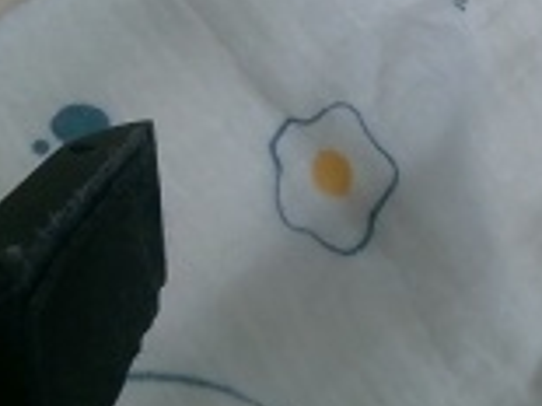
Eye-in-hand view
Where in the image can you see the cloth? Answer: x=403, y=173
What's the as-the-crow-flies distance from the spot at pixel x=47, y=96 to the spot at pixel x=417, y=306? Reply in plain English. Answer: Measured point to point, the spot at pixel x=47, y=96 and the spot at pixel x=417, y=306 are 3.4 in apart.
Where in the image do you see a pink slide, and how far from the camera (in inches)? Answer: No pink slide in view, so I can't say.
